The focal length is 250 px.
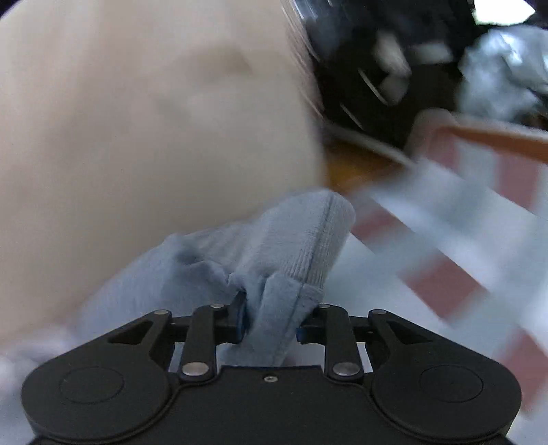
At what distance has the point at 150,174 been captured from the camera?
269 mm

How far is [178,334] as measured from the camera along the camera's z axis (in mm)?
88

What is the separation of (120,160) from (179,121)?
8.3 cm

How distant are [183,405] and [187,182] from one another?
27.5 centimetres

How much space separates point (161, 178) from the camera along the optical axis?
0.275 meters

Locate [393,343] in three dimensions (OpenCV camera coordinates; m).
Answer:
(0.037, 0.033, 0.064)

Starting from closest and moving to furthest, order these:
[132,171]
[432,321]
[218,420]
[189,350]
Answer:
[218,420], [189,350], [432,321], [132,171]

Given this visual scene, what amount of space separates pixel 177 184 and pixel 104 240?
0.122 meters

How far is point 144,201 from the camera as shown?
27.8 centimetres

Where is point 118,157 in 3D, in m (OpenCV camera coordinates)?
(-0.176, -0.088, 0.249)

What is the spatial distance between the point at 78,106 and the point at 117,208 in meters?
0.139

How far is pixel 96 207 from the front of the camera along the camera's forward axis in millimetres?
261

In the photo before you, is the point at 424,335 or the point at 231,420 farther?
the point at 424,335

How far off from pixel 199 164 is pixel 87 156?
14.3cm

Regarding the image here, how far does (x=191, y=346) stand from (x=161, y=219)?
25.9cm

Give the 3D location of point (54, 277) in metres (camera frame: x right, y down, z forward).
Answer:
(-0.307, 0.063, 0.262)

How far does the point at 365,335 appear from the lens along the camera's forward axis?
3.34 inches

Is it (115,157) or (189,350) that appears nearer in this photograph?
(189,350)

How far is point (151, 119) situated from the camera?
0.244 m

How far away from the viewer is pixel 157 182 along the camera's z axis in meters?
0.275

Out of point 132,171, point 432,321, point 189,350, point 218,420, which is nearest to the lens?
point 218,420

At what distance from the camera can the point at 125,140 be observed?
244 millimetres

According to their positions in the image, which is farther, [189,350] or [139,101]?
[139,101]
